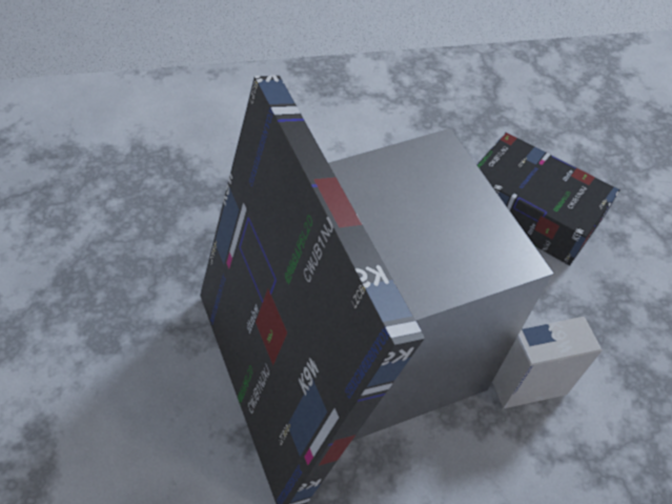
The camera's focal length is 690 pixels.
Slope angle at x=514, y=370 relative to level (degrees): 90
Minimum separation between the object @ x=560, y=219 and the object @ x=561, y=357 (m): 0.08
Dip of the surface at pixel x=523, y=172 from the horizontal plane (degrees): 0
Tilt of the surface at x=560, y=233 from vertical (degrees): 0
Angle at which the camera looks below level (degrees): 54
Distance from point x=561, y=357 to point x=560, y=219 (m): 0.12
